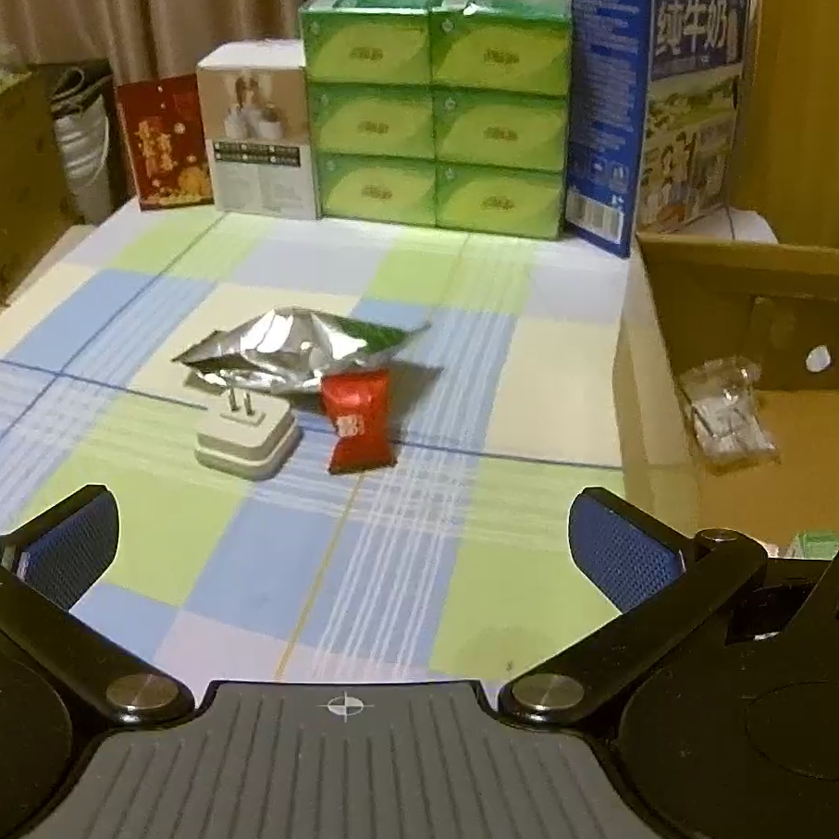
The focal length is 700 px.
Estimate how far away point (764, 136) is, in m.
0.697
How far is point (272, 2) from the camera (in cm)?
159.6
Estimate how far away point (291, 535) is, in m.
0.428
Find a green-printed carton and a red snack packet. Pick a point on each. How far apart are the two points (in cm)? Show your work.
Green-printed carton: pixel (502, 43), depth ≈ 60.4 cm
Red snack packet: pixel (353, 398), depth ≈ 46.5 cm
Offset across the image ≈ 34.7 cm
Depth offset = 60.4 - 46.5 = 13.9 cm
Distance = √(offset across the image² + depth offset²) = √(34.7² + 13.9²) = 37.4 cm
